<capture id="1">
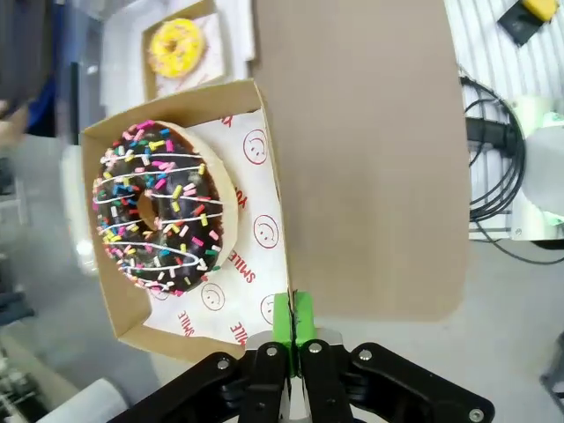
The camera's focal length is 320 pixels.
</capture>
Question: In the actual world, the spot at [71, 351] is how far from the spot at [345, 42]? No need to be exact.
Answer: roughly 134 inches

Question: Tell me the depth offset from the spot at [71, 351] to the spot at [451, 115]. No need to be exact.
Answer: roughly -84 inches

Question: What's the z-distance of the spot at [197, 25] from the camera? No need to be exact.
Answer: roughly 15 inches

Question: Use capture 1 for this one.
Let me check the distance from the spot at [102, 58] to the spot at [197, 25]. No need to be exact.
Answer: roughly 9 inches

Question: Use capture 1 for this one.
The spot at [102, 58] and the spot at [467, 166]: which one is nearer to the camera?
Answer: the spot at [467, 166]

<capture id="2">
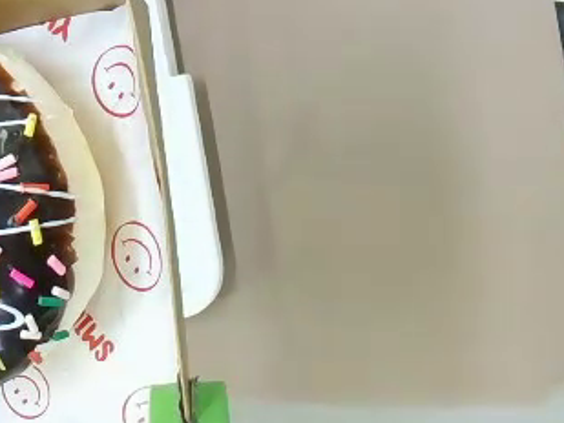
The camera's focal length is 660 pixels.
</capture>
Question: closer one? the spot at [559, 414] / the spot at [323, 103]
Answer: the spot at [323, 103]

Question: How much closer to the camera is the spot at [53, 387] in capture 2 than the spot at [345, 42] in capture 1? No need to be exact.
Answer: 7 inches

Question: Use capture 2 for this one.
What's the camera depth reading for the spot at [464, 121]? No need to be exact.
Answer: roughly 17 inches

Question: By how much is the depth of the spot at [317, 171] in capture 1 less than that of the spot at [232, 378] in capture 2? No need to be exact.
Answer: 5 inches

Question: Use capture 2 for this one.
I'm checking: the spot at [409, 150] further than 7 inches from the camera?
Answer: yes

